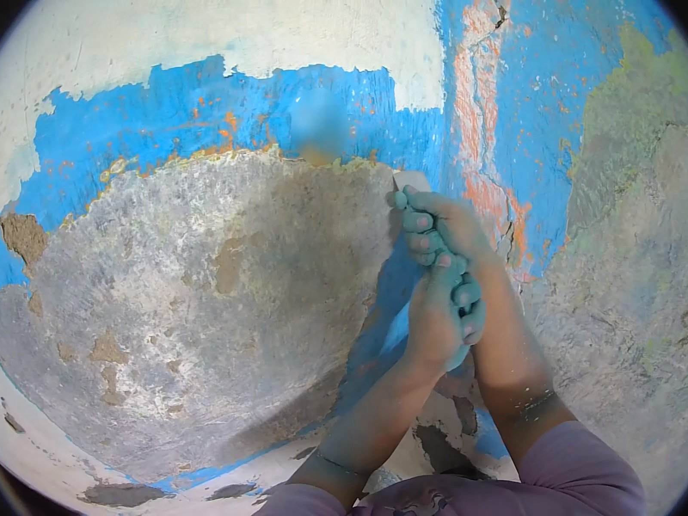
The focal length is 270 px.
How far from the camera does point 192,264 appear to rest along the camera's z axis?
0.181 meters

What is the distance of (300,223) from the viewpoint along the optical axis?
23.4 cm

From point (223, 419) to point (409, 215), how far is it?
1.074 ft

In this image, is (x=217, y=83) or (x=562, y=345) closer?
(x=217, y=83)

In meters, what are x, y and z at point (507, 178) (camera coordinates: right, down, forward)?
(0.187, -0.093, 0.253)

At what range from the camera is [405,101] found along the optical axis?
244mm

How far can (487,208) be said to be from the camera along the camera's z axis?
0.292 metres

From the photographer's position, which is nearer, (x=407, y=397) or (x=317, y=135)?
(x=317, y=135)

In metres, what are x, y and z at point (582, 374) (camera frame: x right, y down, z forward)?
(0.321, 0.154, 0.219)

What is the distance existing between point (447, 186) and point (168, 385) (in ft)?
1.333

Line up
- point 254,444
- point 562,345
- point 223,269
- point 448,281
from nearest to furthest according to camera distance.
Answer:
point 223,269 → point 448,281 → point 562,345 → point 254,444

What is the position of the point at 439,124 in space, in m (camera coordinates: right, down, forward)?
(0.120, -0.169, 0.290)

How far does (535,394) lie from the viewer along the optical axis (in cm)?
22.3

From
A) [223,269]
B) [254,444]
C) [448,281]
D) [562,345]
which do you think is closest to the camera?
[223,269]

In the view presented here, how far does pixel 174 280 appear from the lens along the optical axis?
17.5cm

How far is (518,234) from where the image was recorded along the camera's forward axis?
0.266m

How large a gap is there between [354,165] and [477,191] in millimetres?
166

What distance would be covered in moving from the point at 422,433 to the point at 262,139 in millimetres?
789

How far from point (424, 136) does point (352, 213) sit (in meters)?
0.135

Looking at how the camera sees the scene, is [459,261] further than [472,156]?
No

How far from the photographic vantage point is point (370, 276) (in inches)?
12.97

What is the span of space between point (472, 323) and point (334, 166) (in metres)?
0.190

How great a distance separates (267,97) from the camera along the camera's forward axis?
163 millimetres
